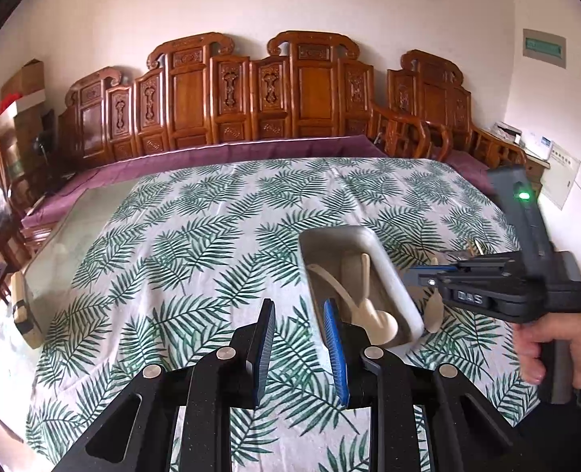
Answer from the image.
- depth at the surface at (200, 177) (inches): 26.0
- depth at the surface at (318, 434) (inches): 7.7
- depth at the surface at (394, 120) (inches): 40.5
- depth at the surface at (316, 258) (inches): 15.6
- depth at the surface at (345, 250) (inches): 16.1
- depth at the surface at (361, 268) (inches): 15.0
